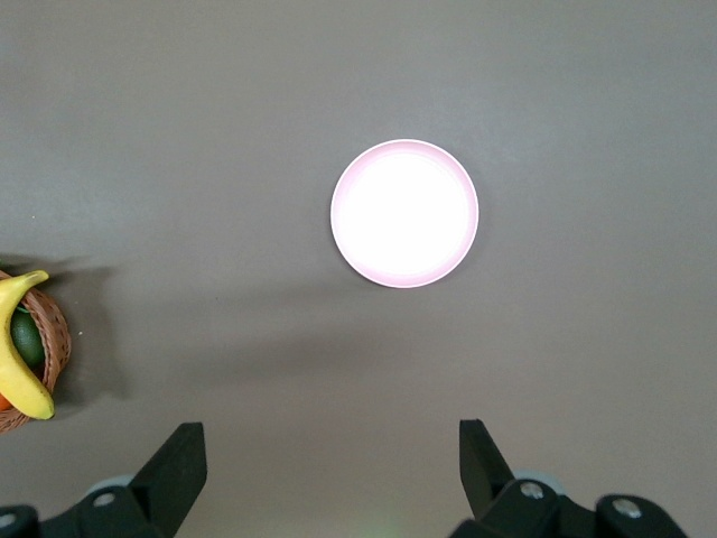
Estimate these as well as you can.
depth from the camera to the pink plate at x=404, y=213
59.2 centimetres
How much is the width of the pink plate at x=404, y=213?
19.5 centimetres
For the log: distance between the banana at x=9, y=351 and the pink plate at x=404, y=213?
53.3 centimetres
